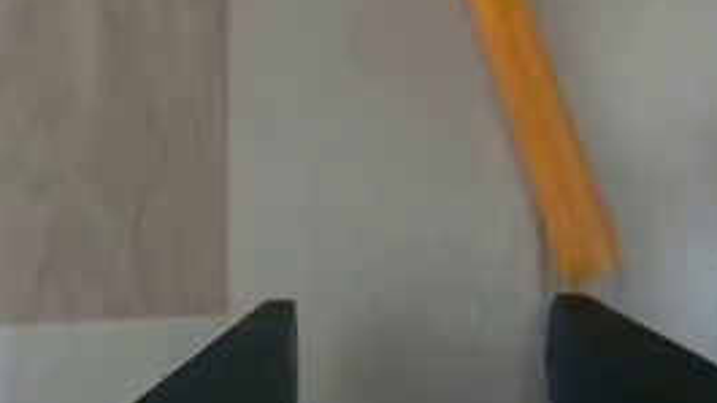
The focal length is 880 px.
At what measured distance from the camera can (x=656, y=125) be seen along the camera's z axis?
126 mm

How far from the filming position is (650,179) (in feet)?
0.41

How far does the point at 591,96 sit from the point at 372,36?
0.03 meters

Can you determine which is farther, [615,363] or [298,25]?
[298,25]

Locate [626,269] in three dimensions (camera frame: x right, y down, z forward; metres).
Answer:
(0.036, 0.009, 0.121)

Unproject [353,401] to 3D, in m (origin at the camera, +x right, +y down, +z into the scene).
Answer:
(-0.001, 0.027, 0.122)

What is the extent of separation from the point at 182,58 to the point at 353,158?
0.108 ft

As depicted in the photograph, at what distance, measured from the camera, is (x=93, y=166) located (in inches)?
5.43

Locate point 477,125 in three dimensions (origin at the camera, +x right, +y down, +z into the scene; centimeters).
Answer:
(1.7, -1.1, 13.0)

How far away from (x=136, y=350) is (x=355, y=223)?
3.7 centimetres

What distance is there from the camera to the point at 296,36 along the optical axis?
13.8cm

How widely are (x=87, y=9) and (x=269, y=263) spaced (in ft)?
0.18

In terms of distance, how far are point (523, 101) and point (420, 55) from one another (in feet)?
0.06

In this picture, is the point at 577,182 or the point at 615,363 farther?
the point at 577,182

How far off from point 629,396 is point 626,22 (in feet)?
0.21

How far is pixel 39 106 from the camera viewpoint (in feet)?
0.47

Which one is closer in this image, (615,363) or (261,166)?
(615,363)

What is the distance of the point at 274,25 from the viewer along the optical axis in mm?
139

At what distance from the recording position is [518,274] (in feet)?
0.40

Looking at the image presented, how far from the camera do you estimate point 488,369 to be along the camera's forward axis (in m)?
0.12

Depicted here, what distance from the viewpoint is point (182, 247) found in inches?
5.20
